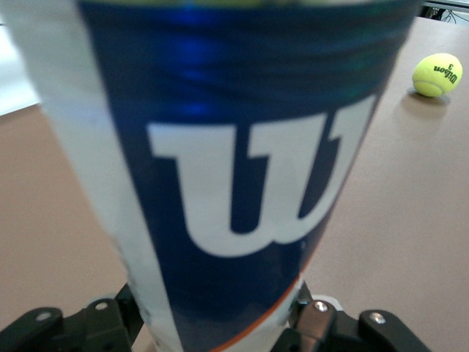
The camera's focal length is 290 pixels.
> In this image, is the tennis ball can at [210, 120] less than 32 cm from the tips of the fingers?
yes
